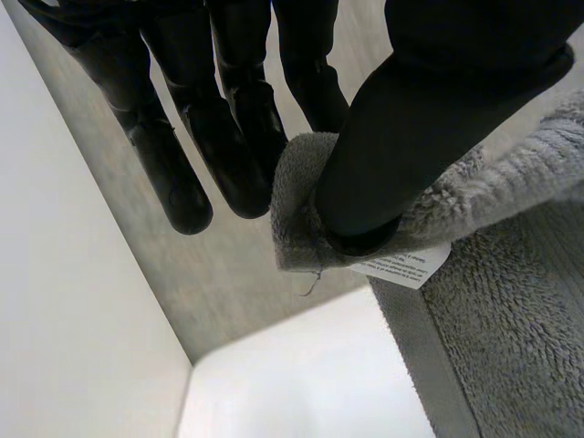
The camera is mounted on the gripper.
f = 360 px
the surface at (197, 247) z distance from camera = 28.9 inches.
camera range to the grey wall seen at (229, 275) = 29.6 inches.
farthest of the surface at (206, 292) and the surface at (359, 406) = The surface at (206, 292).
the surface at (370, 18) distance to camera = 27.0 inches.
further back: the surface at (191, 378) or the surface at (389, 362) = The surface at (191, 378).
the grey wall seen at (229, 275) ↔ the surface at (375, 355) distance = 13.4 inches.
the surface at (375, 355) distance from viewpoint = 22.0 inches.
